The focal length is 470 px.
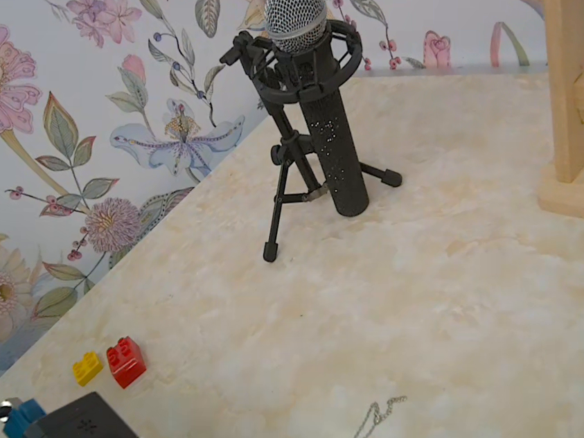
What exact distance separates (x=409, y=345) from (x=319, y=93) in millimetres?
206

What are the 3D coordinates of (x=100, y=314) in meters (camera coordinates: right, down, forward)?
(-0.267, 0.125, 0.631)

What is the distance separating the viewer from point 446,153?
0.54 metres

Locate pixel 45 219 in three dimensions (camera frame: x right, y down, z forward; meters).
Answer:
(-0.369, 0.003, 0.693)

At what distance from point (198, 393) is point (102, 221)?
39.9 cm

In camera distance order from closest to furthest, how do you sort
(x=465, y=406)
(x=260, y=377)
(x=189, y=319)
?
(x=465, y=406) < (x=260, y=377) < (x=189, y=319)

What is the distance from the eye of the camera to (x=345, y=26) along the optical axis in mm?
426

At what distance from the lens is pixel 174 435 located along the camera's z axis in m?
0.42

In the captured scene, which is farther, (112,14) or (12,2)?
(112,14)

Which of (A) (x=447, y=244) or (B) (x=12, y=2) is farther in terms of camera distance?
(B) (x=12, y=2)

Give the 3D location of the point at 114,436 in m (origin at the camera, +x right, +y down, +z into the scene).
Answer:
(-0.059, 0.068, 0.147)

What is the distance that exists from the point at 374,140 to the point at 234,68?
1.102 ft

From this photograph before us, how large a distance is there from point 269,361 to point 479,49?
18.89 inches

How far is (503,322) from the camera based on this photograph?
355mm

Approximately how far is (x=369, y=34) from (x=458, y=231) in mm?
432

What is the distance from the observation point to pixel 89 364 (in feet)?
1.77

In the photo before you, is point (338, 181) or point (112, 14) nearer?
point (338, 181)

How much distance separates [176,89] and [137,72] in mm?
66

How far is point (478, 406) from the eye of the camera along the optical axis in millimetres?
317

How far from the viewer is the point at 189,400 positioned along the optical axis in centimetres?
44.3

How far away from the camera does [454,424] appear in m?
0.32

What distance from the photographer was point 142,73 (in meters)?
0.75

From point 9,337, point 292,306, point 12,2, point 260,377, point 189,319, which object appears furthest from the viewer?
point 9,337
